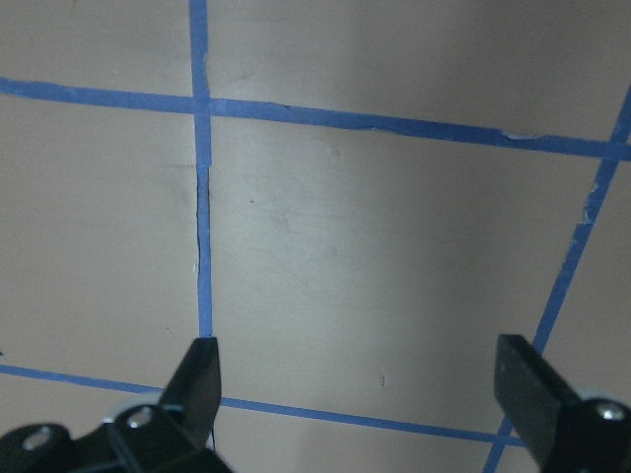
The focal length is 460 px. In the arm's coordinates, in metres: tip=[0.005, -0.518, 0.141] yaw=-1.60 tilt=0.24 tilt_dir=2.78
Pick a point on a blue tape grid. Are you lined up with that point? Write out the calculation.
Blue tape grid: at (612, 152)
Going straight down, the gripper lands at: (363, 201)
Offset right in the image ≈ 0.141 m
Offset up in the image ≈ 0.032 m
Image right, in the arm's axes = (cos(yaw), sin(yaw)) = (cos(-1.60), sin(-1.60)) = (-0.029, -1.000)
Image up, in the arm's axes = (-sin(yaw), cos(yaw)) = (1.000, -0.029)
Move = offset right × image right + offset up × image up = 0.141 × (-0.029, -1.000) + 0.032 × (1.000, -0.029) = (0.028, -0.142) m
Goal = tip + move = (0.005, -0.518) + (0.028, -0.142) = (0.033, -0.660) m
Length of the move = √(0.028² + (-0.142)²) = 0.145 m
Lined up (within 0.02 m)? 0.145 ≥ 0.02, so no
